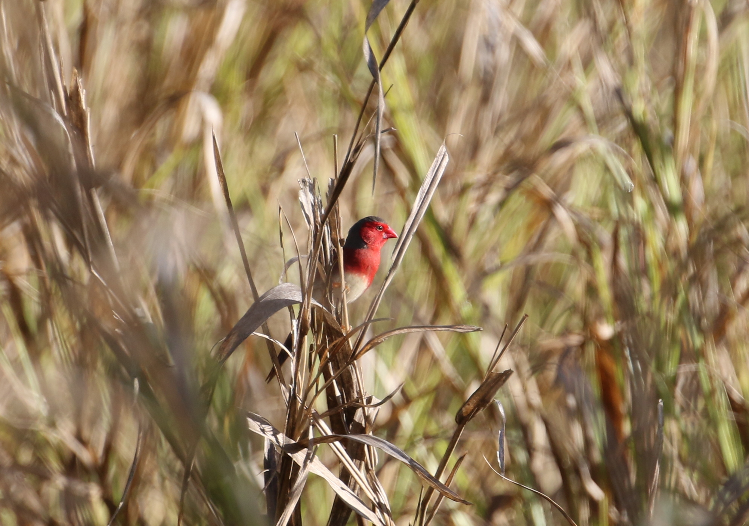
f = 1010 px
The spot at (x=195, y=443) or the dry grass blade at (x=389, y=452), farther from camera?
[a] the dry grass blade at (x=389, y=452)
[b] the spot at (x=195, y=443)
[a]

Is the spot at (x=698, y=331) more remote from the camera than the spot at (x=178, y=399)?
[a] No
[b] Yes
[b]

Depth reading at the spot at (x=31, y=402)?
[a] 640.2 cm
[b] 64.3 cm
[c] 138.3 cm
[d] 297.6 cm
[b]

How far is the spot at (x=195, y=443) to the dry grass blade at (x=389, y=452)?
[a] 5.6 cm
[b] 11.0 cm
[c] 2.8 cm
[b]

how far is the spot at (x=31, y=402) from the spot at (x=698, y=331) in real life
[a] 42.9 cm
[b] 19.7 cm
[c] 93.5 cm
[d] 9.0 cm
[a]

